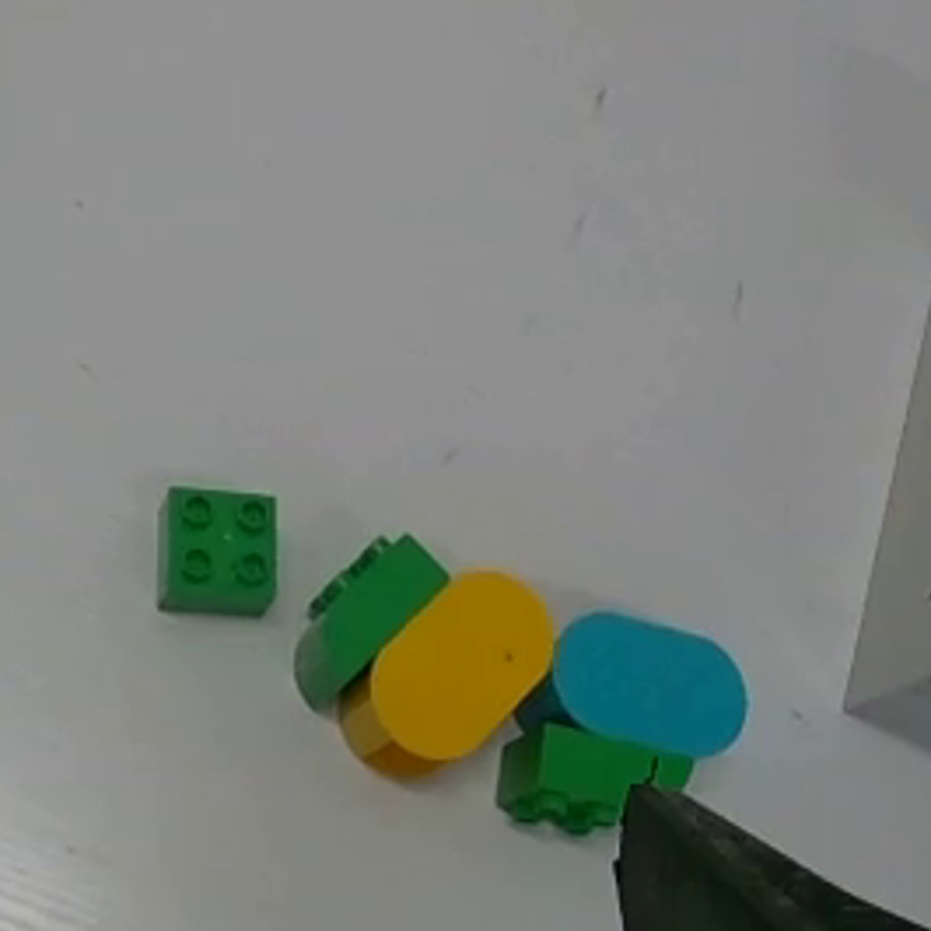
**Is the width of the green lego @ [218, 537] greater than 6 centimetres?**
No

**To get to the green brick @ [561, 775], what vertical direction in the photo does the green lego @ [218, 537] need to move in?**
Down

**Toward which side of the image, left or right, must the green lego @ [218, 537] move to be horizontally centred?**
Right

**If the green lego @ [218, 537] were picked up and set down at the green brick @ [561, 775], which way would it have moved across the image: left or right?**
Right

